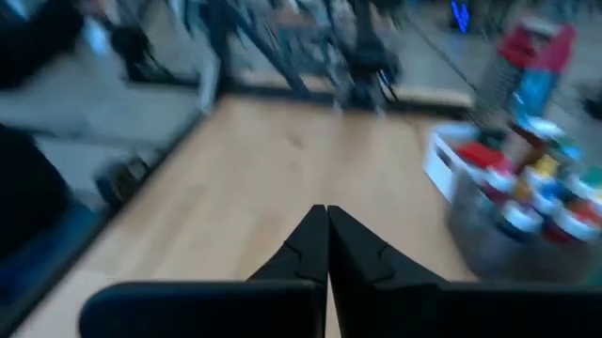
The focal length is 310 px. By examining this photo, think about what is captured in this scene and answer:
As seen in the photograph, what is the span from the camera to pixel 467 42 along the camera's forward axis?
14.319 ft

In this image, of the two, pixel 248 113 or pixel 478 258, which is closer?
pixel 478 258

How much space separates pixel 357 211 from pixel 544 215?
8.96 inches

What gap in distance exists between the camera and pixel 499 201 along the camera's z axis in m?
0.40

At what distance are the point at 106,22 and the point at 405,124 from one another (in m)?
0.75

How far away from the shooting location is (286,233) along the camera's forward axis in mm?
424

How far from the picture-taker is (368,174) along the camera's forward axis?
55.1 cm

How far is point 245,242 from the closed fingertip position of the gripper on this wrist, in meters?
0.32

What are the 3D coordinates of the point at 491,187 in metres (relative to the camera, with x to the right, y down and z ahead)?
(0.254, 0.026, 0.401)

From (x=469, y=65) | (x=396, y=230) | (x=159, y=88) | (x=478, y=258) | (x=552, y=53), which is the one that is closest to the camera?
(x=478, y=258)

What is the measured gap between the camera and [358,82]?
2.448 ft

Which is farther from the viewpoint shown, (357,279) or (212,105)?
(212,105)

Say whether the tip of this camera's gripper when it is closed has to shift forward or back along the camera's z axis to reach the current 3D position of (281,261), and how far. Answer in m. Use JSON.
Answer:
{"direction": "back", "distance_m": 0.043}

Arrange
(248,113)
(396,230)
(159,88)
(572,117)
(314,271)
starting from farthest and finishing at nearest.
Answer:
(572,117), (159,88), (248,113), (396,230), (314,271)

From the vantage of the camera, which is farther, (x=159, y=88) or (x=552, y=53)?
(x=159, y=88)

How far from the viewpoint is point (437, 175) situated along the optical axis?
1.698ft

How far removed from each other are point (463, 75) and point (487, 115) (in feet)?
10.85

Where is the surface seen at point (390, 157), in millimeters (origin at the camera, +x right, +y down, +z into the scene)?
(181, -21, 601)

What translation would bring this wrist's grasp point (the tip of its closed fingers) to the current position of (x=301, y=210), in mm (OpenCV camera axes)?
(-7, 47, 354)

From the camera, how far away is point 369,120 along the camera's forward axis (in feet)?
2.39

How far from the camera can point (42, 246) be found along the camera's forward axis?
406 mm

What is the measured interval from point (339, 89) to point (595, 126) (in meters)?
3.36

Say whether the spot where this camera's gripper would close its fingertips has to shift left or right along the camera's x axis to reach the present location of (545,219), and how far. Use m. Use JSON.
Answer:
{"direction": "right", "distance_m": 0.275}

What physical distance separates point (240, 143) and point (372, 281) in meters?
0.57

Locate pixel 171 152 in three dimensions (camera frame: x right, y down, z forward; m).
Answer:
(-0.240, -0.029, 0.574)

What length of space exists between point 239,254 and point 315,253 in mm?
342

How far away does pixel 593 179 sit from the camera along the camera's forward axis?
0.38 metres
